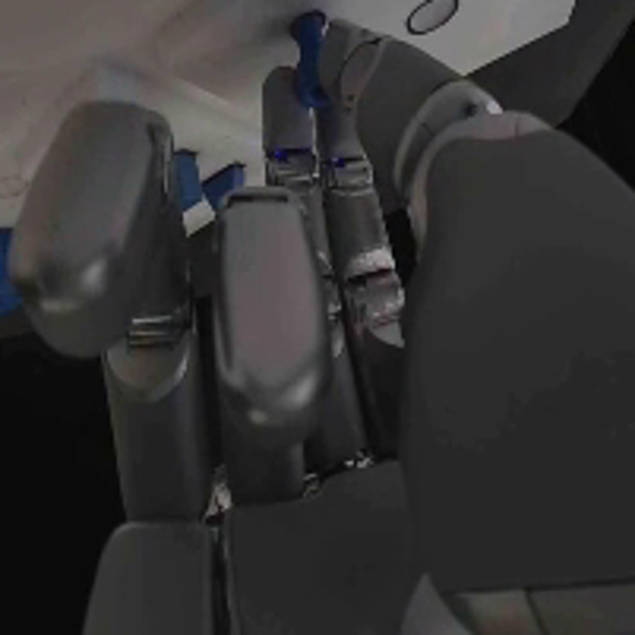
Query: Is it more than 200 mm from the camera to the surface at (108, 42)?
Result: no
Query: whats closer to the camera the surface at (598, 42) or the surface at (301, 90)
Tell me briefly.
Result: The surface at (301, 90), it seems.
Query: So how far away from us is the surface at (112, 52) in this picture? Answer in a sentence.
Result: I'd say 107 mm.
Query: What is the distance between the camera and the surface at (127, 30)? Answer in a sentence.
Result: I'd say 102 mm.
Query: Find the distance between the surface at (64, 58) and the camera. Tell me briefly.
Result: 101 mm or so.
